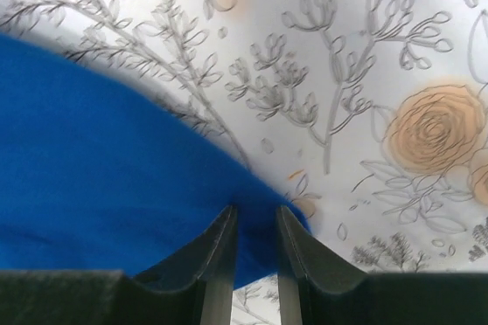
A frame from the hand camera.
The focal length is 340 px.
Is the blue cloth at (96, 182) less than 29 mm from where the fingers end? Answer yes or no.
no
